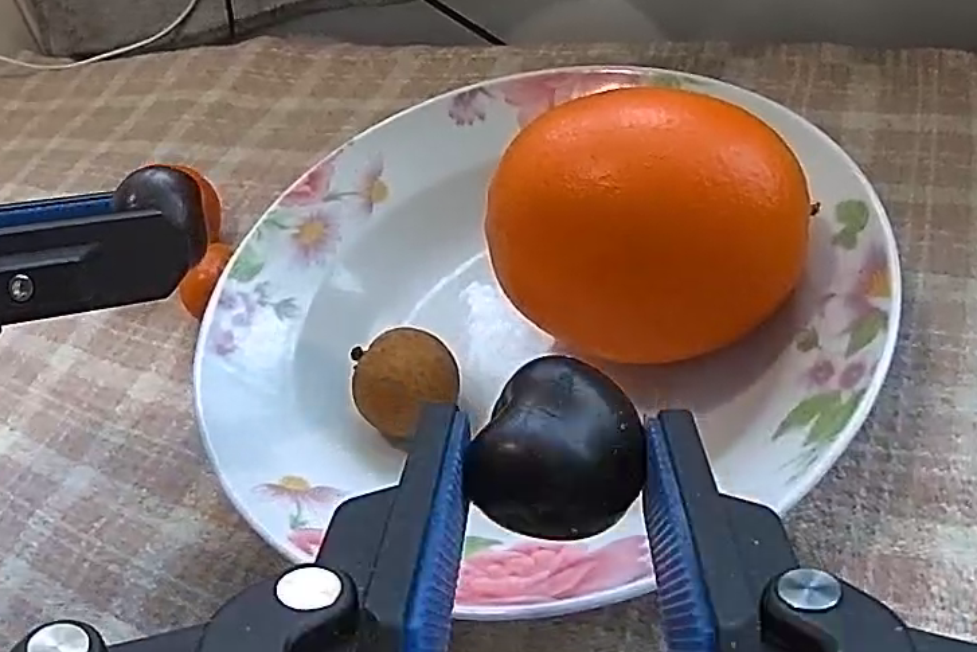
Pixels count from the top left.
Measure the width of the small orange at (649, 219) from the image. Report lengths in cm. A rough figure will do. About 7 cm across.
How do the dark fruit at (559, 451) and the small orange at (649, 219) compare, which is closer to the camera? Should be the dark fruit.
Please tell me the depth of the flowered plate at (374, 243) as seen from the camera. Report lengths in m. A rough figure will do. 0.25 m from the camera.
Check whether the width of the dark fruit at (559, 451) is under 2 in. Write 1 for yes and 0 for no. 1
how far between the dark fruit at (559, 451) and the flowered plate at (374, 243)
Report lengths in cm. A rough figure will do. It comes to 15 cm.
